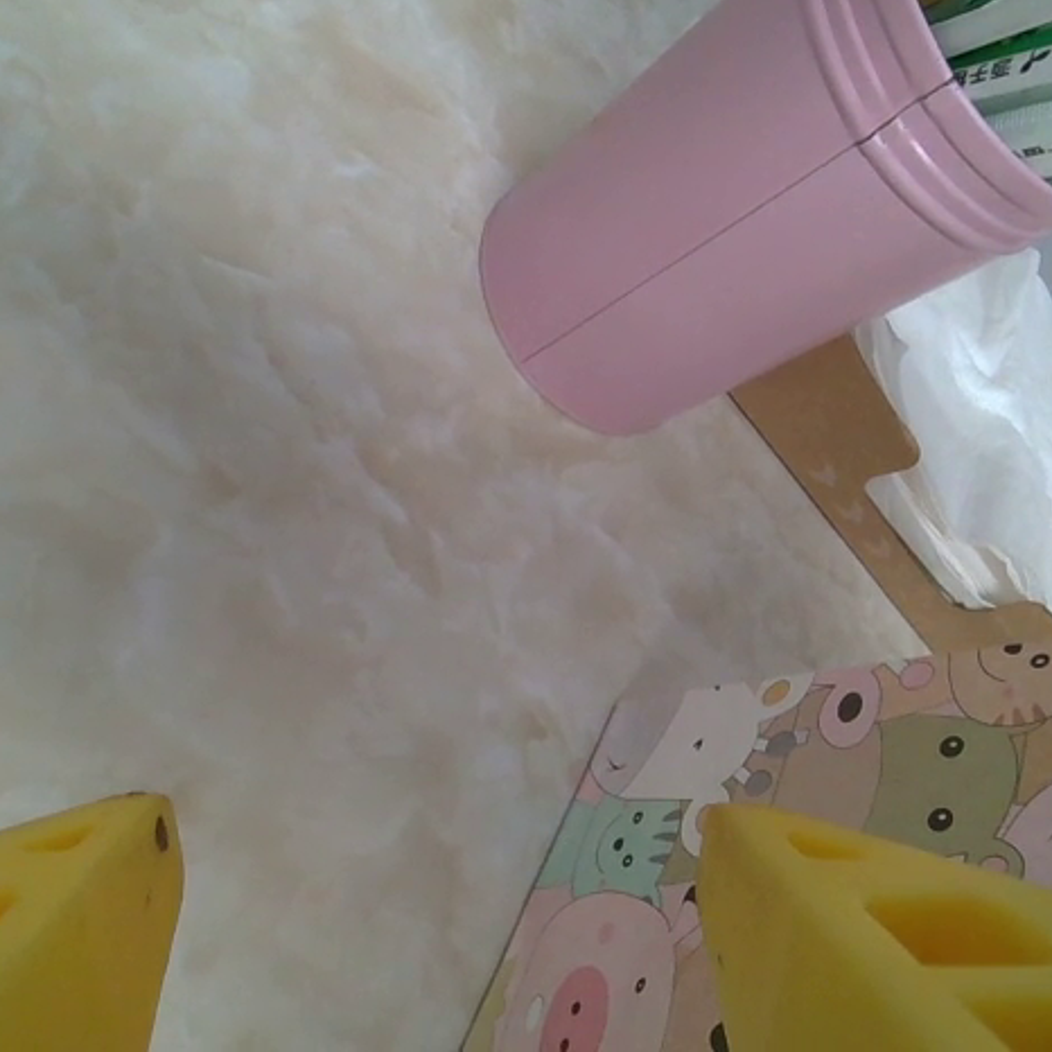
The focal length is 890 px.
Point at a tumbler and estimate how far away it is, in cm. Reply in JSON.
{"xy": [721, 195], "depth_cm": 23.3}
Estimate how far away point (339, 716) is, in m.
0.245
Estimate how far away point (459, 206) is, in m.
0.320
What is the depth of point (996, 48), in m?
0.183
